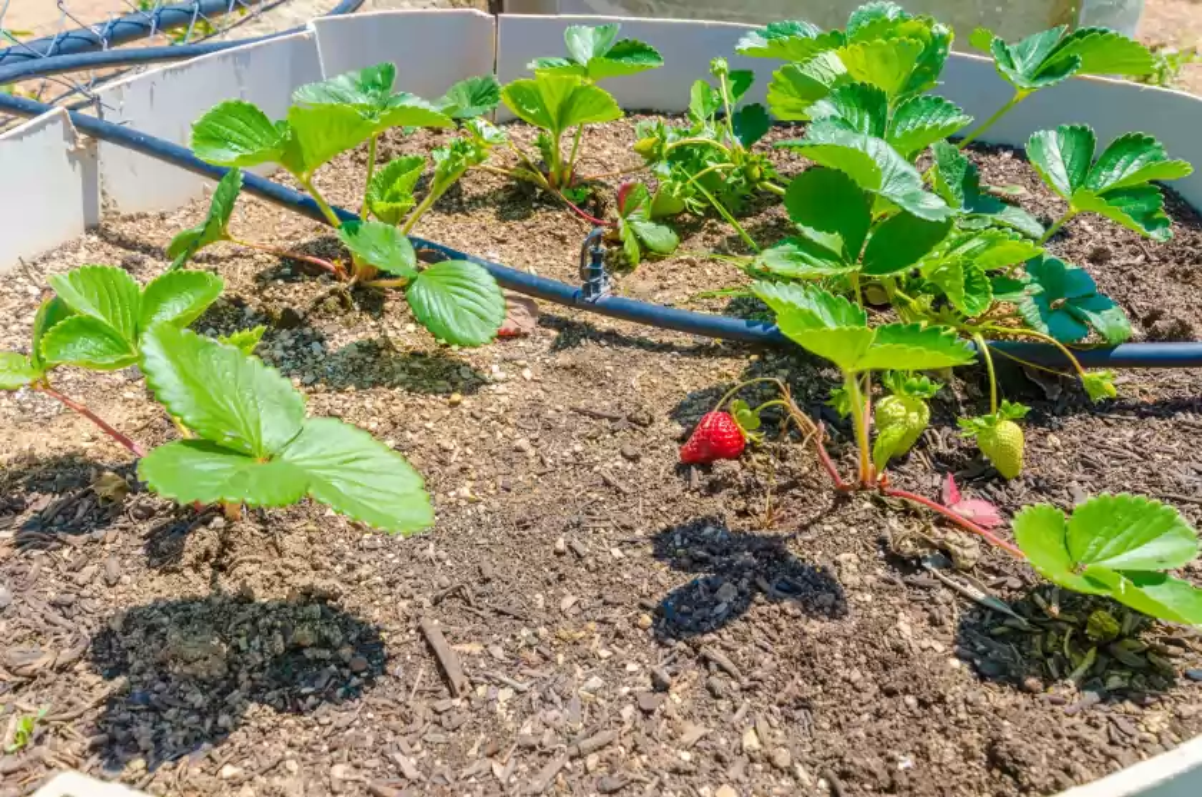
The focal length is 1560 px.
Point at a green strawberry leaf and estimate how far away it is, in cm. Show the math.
Position in the image: (221, 475)
Endpoints: (138, 465), (308, 485)
Size in the image = √((308 − 138)² + (485 − 465)²) = 171 px
True size ≈ 6.5 cm
Depth = focal length × true size / size in the image = 1560 × 6.5 / 171 = 59.3 cm
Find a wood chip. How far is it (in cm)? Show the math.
Position in the image: (445, 657)
Endpoints: (424, 617), (464, 694)
Size in the image = √((464 − 424)² + (694 − 617)²) = 87 px
True size ≈ 3.7 cm
Depth = focal length × true size / size in the image = 1560 × 3.7 / 87 = 66.3 cm
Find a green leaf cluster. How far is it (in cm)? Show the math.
Position in the image: (266, 441)
Endpoints: (146, 381), (432, 521)
Size in the image = √((432 − 146)² + (521 − 381)²) = 318 px
True size ≈ 12.5 cm
Depth = focal length × true size / size in the image = 1560 × 12.5 / 318 = 61.3 cm
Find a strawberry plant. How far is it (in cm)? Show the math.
Position in the image: (385, 186)
Endpoints: (216, 106), (502, 298)
Size in the image = √((502 − 216)² + (298 − 106)²) = 344 px
True size ≈ 18.2 cm
Depth = focal length × true size / size in the image = 1560 × 18.2 / 344 = 82.5 cm
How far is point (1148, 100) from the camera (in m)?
1.037
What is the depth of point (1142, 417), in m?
0.816
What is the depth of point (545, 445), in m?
0.782
